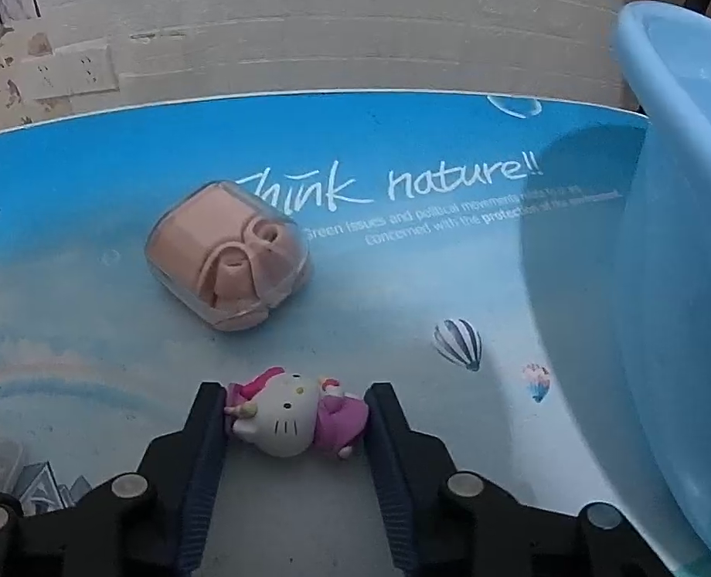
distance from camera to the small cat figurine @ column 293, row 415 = 0.108 metres.
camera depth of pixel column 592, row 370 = 0.146 metres.
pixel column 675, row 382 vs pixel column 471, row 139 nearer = Pixel column 675, row 382.
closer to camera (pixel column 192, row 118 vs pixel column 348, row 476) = Pixel column 348, row 476.
